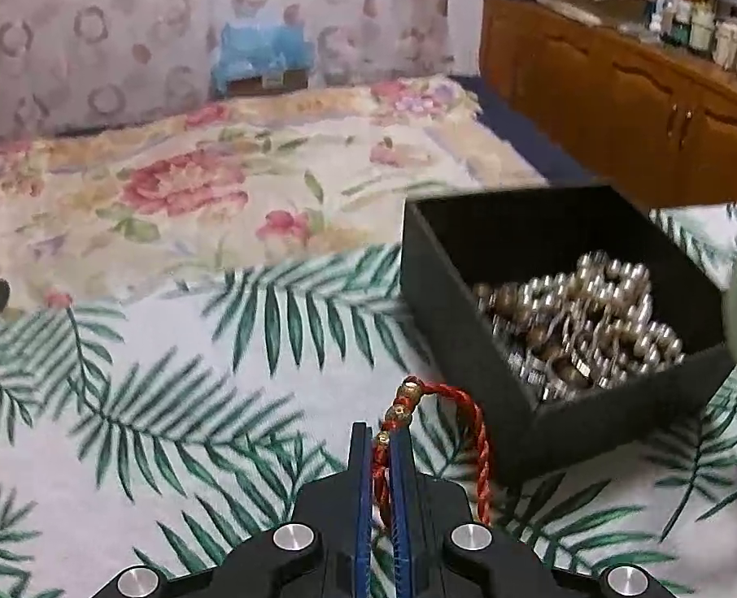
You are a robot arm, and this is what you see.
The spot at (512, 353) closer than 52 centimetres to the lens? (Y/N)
Y.
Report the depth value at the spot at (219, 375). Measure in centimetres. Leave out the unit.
22.6
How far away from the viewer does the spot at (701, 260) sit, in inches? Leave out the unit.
12.0
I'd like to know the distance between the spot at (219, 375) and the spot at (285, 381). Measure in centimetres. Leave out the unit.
3.2
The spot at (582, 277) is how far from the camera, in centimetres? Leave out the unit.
23.8
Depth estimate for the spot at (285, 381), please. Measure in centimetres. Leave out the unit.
22.5
